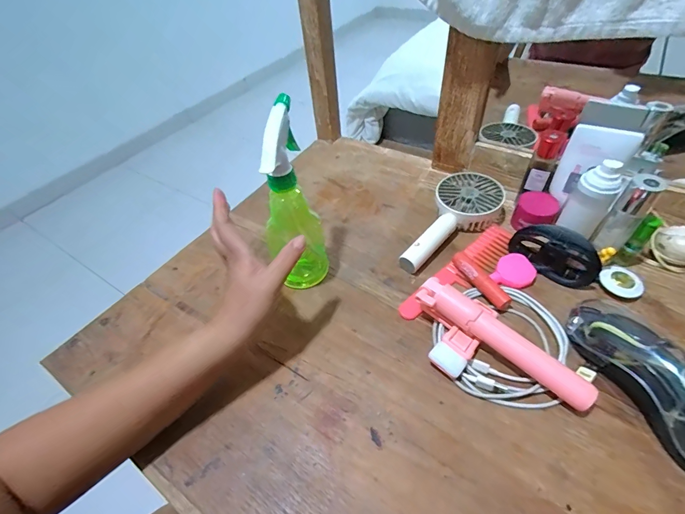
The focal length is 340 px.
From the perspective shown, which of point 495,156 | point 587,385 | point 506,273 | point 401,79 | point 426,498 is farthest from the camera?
point 401,79

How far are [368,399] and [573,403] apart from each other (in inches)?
7.44

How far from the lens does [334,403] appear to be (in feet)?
1.133

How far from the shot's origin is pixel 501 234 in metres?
0.480

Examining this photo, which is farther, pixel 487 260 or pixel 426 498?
pixel 487 260

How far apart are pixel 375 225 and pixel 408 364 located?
8.79 inches

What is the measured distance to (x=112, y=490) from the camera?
0.513 metres

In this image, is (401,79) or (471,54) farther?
(401,79)

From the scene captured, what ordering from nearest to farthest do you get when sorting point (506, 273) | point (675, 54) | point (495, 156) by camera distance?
point (506, 273), point (495, 156), point (675, 54)

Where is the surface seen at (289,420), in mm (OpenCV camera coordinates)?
(-52, 164, 338)

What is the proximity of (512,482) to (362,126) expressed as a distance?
1.438 m

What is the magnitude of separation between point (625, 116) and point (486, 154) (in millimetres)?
172

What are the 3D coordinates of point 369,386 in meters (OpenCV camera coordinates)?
(0.028, 0.136, 0.354)

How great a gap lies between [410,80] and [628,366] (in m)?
1.330

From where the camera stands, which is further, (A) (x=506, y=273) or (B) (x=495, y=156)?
(B) (x=495, y=156)

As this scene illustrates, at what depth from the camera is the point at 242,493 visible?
0.302 meters

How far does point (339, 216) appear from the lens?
537 mm

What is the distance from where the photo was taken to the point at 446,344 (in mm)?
359

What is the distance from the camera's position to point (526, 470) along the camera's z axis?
0.970 ft

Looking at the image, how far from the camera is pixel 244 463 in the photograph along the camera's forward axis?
12.45 inches

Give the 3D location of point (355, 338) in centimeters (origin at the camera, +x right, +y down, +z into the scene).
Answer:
(1.5, 9.4, 39.1)

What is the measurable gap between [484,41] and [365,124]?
1.103 meters

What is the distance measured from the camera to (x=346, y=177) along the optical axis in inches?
23.77
